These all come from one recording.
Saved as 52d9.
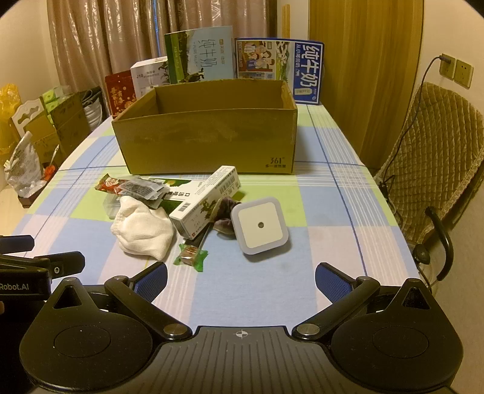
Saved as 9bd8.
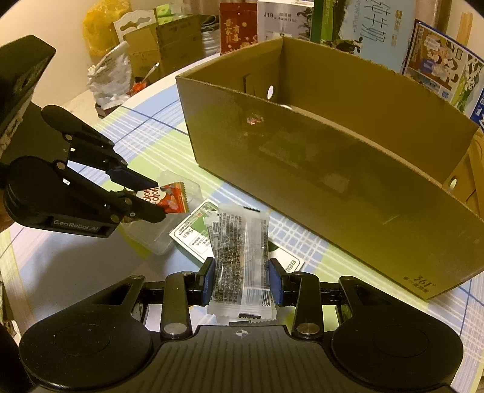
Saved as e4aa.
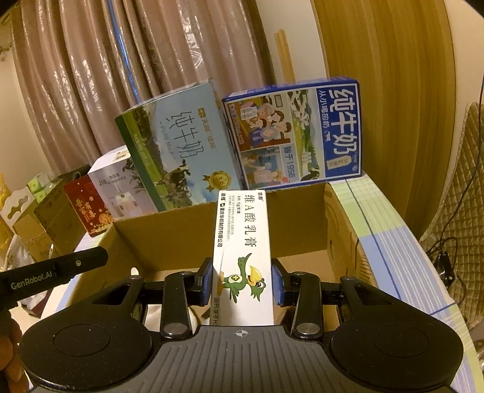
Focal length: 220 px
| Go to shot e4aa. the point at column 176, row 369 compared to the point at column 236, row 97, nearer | the point at column 176, row 369 |
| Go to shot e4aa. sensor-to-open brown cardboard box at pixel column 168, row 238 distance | 34 centimetres |
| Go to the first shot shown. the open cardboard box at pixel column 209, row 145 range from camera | 38 centimetres |
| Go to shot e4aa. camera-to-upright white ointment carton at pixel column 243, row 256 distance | 13 centimetres |
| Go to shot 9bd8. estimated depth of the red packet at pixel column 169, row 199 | 21 centimetres |
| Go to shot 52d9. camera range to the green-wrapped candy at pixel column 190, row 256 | 28 centimetres |
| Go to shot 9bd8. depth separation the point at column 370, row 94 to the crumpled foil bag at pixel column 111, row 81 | 61 centimetres |
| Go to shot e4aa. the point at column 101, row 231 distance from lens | 54 centimetres |
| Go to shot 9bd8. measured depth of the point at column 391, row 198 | 13 centimetres |
